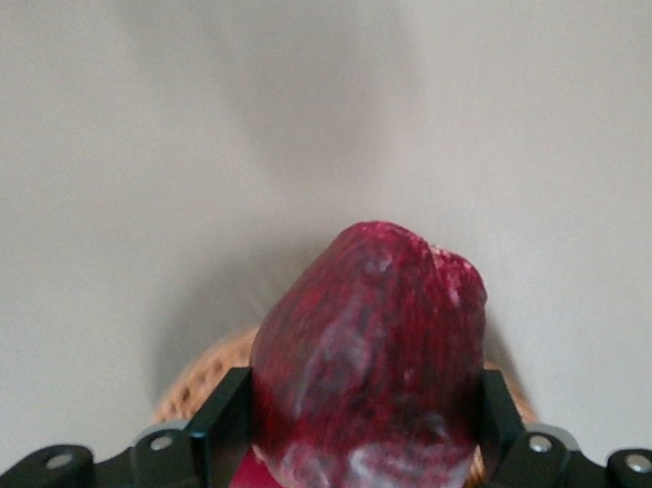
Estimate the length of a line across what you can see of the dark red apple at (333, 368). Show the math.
Real size ~ 6.7 cm
Endpoints: (251, 362), (479, 380)
Size in the image = sqrt((479 - 251)**2 + (380 - 362)**2) = 229 px
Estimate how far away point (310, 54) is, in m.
0.281
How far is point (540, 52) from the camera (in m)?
0.279
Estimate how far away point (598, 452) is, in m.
0.354
